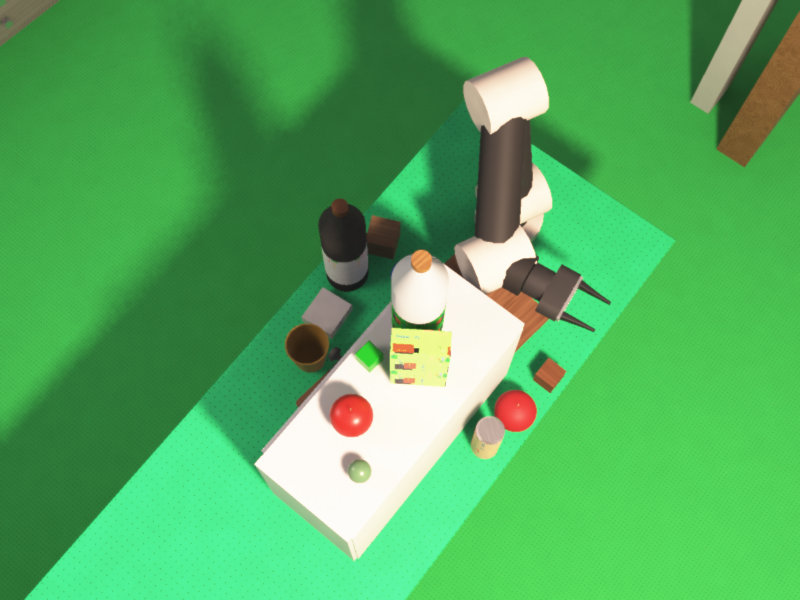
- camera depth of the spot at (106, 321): 270 centimetres
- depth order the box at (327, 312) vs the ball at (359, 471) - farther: the box
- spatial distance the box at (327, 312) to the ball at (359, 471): 48 centimetres
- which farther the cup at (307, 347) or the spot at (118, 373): the spot at (118, 373)
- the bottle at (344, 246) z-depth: 187 centimetres
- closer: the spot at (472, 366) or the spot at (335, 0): the spot at (472, 366)
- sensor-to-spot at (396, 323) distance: 165 centimetres
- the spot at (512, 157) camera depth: 182 centimetres
